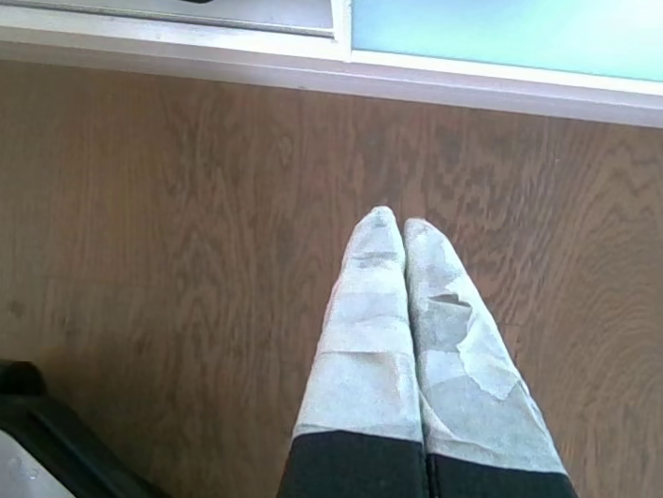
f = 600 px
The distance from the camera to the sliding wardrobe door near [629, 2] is 0.387 metres.
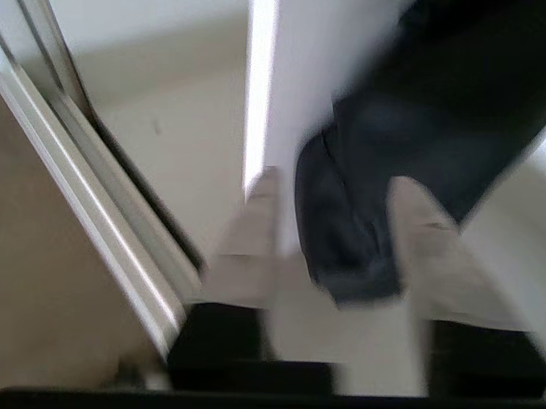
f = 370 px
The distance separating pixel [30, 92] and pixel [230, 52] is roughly 0.336 metres.
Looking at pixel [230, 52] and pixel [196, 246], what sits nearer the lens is pixel [196, 246].
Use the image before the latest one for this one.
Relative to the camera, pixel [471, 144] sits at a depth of 0.600 metres.
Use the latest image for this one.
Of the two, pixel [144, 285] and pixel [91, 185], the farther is pixel [91, 185].
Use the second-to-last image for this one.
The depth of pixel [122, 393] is 0.601 metres.
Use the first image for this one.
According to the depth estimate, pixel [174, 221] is 0.606 metres from the camera.
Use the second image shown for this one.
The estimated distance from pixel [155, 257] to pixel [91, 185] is 0.137 metres.
